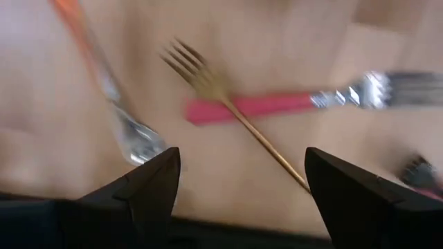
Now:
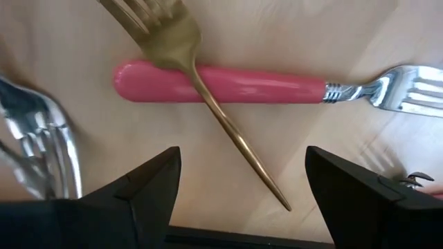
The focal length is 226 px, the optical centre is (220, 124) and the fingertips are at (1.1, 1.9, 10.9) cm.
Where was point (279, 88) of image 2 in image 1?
[283, 102]
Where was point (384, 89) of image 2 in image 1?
[359, 92]
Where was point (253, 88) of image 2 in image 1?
[267, 105]
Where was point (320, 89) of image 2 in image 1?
[309, 99]
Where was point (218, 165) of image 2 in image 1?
[254, 165]
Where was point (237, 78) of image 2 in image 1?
[255, 100]
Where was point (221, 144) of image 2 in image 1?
[255, 148]
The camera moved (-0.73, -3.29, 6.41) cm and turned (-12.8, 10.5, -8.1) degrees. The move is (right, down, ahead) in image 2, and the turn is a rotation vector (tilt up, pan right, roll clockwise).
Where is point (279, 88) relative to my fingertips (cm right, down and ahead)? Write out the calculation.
Match in image 1: (283, 102)
Lens distortion: small
Without the rotation = (283, 102) rotated by (12.8, -10.5, 8.1) degrees = (248, 57)
Shift in x = 248 - 279 = -31 px
Pixels from centre = 248 - 220 = 28 px
Depth = (focal length * move right - pixels from centre * move ahead) / shift = (226 * (-0.73) - 28 * 6.41) / (-31) = (-164.98 - 179.48) / (-31) = -344.46 / (-31) = 11.1 cm
Right of the camera = (x - centre x) * depth / focal length = (279 - 220) * 11.1 / 226 = 2.9 cm
Down from the camera = (y - centre y) * depth / focal length = (88 - 124) * 11.1 / 226 = -1.8 cm
From the fingertips = (right, down, depth) - fingertips = (2.9, -1.8, 11.1) - (1.1, 1.9, 10.9) = (1.8, -3.7, 0.2) cm
Between the fingers? no
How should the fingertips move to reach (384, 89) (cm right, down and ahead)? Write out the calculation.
Match in image 1: (359, 92)
Lens distortion: small
Without the rotation = (359, 92) rotated by (12.8, -10.5, 8.1) degrees = (318, 60)
Shift in x = 318 - 384 = -66 px
Pixels from centre = 318 - 220 = 98 px
Depth = (focal length * move right - pixels from centre * move ahead) / shift = (226 * (-0.73) - 98 * 6.41) / (-66) = (-164.98 - 628.18) / (-66) = -793.16 / (-66) = 12.0 cm
Right of the camera = (x - centre x) * depth / focal length = (384 - 220) * 12.0 / 226 = 8.7 cm
Down from the camera = (y - centre y) * depth / focal length = (89 - 124) * 12.0 / 226 = -1.9 cm
From the fingertips = (right, down, depth) - fingertips = (8.7, -1.9, 12.0) - (1.1, 1.9, 10.9) = (7.6, -3.8, 1.1) cm
Between the fingers? no
